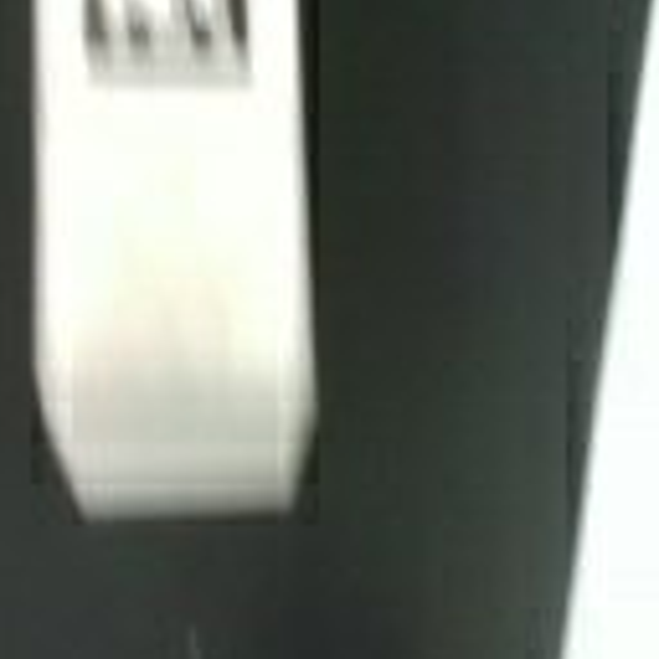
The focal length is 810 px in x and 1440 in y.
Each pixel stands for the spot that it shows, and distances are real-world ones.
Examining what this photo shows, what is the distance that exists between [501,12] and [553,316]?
0.099 feet

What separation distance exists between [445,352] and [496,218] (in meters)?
0.016

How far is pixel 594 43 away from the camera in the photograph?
0.462 ft

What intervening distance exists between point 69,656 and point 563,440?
0.255 feet

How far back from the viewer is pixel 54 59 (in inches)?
3.80

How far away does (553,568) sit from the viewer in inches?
5.02

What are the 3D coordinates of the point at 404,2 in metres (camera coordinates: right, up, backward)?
(0.012, 0.031, -0.137)

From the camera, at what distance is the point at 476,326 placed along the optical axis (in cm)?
13.1

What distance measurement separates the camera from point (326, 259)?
12.9 cm

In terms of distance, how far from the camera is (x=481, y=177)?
13.5 cm

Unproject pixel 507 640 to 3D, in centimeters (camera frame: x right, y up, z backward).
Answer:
(2.7, -2.7, -12.5)

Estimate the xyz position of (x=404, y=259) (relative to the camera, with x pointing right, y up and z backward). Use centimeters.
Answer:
(1.2, 0.6, -13.1)

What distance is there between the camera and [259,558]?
12.2 centimetres

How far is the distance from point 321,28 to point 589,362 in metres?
0.053

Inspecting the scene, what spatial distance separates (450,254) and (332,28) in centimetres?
2.9

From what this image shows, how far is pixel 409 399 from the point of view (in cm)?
12.8

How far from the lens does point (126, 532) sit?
11.9 cm
